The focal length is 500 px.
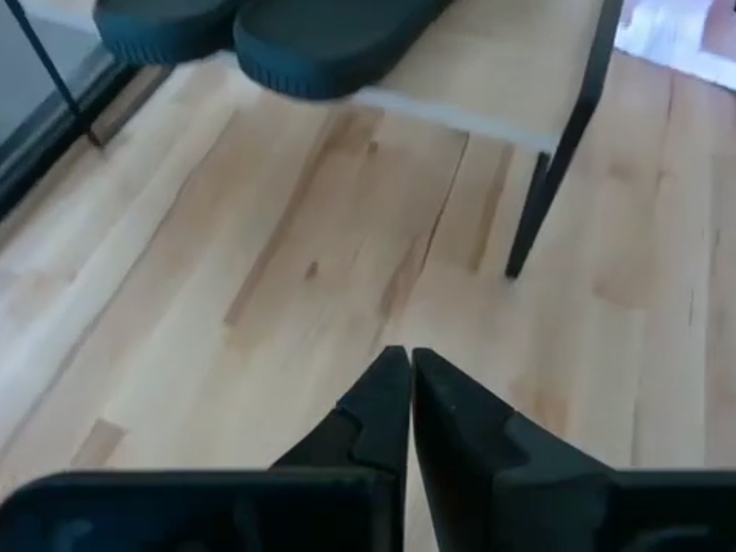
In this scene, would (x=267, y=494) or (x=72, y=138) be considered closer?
(x=267, y=494)

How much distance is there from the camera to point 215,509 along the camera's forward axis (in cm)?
3.4

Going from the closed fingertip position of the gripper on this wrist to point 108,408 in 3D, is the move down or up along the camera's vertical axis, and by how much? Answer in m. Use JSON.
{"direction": "down", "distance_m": 0.074}

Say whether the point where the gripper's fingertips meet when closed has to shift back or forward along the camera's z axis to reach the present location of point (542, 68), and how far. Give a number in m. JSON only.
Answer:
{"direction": "forward", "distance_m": 0.203}

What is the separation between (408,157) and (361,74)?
19.5cm

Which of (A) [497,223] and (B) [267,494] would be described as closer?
(B) [267,494]

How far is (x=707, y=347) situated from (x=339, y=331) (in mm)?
277

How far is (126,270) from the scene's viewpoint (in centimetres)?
40.5

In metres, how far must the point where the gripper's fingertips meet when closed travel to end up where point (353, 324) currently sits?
0.272

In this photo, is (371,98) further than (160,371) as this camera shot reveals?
No

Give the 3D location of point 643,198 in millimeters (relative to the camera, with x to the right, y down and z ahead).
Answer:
(246, -69, 444)

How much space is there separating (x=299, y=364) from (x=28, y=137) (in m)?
0.344

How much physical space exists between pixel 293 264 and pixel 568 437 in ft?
0.794

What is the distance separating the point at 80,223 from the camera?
1.410 feet

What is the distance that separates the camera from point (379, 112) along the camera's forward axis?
1.641 feet

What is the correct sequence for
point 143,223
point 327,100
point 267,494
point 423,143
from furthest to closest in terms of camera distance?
point 423,143 → point 143,223 → point 327,100 → point 267,494

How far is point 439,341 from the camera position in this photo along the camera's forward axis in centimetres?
37.4

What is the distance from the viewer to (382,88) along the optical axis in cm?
30.0

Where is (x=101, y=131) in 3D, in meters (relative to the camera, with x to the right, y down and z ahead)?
(-0.263, -0.143, 0.486)

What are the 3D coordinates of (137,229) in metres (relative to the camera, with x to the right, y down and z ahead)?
(-0.200, -0.040, 0.427)

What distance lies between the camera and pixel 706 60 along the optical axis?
51.6 centimetres

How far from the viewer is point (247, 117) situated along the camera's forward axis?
19.59 inches

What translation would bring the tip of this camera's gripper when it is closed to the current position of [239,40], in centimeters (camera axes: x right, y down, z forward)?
(-7.9, -14.9, 16.1)

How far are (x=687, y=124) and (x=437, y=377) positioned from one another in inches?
21.05

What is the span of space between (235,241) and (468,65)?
0.755ft

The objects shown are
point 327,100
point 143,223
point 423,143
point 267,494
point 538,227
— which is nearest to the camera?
point 267,494

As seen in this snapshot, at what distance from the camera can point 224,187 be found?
1.477 ft
